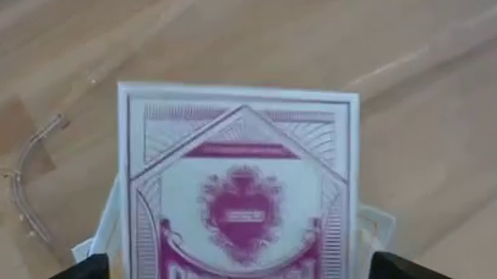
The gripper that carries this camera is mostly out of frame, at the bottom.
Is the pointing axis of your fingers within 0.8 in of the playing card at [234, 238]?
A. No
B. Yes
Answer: B
